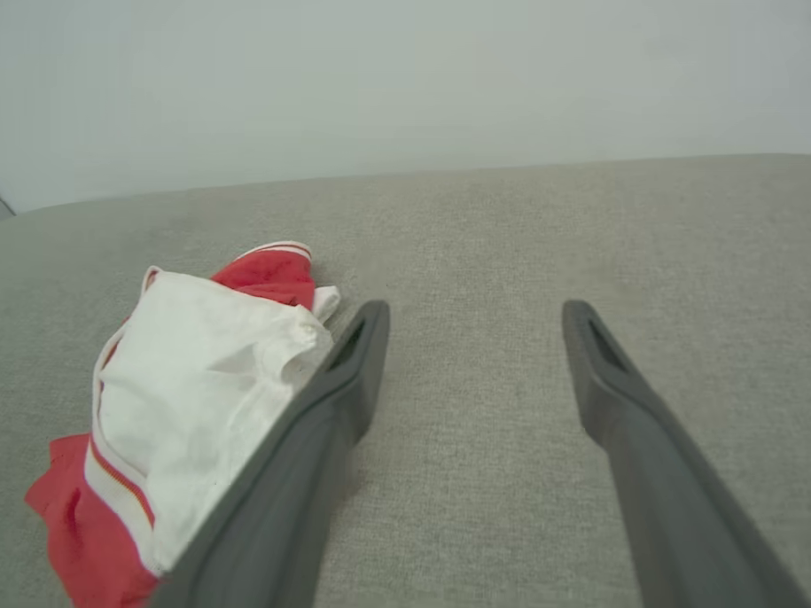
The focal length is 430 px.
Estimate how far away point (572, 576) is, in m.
0.173
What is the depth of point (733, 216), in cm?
33.3
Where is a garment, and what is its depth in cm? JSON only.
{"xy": [213, 354], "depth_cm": 18.7}
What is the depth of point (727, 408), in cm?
21.4
